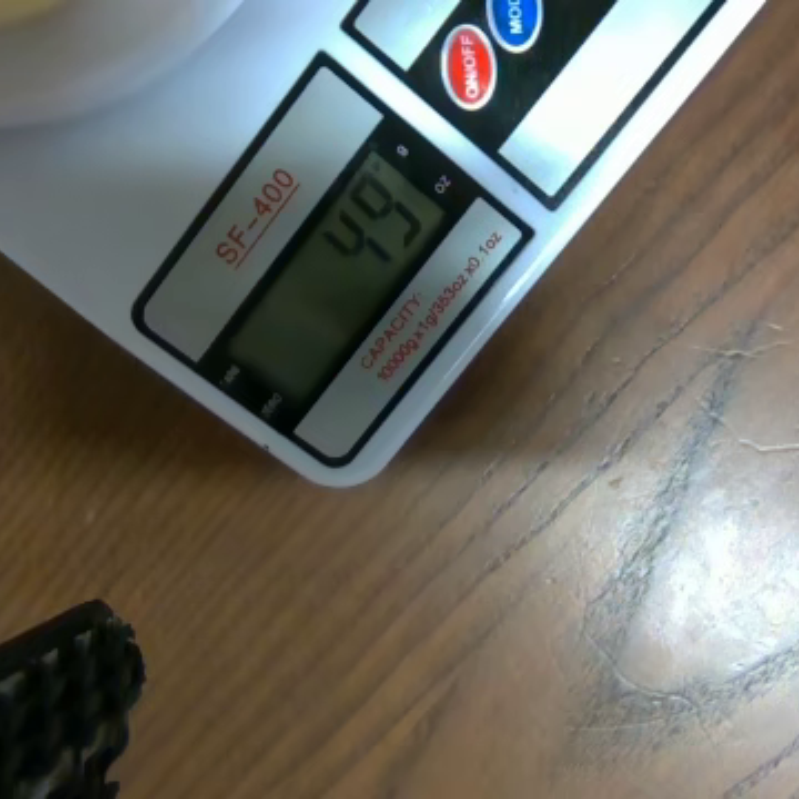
Query: What is the up/down distance the TCP must travel in the tool frame to align with the white scale seen at (300,218)? A rough figure will do. Reply in plain English.
Result: In the eye-in-hand camera, the up/down gap between the gripper's aim and the white scale seen at (300,218) is 4 centimeters up.
Query: What horizontal-and-vertical displacement aligns the gripper with the display seen at (358,254)? A rough figure will do. Reply in plain English.
Result: In the wrist camera view, aligning the jaws with the display seen at (358,254) takes a move of 2 centimeters left and 3 centimeters up.
Query: How far forward, along the gripper's axis, is the white scale seen at (300,218) from the tips of the jaws? A rough figure will do. Reply in plain English.
Result: The approach-axis offset between the TCP and the white scale seen at (300,218) is 8 centimeters.
Query: The white scale seen at (300,218) - right of the hand or not? Yes or no?
Result: no
Query: Along the gripper's forward direction, how far do the fingertips have left to the display seen at (358,254)? A rough figure will do. Reply in plain English.
Result: Measured along the approach axis, the fingertips are short of the display seen at (358,254) by 8 centimeters.
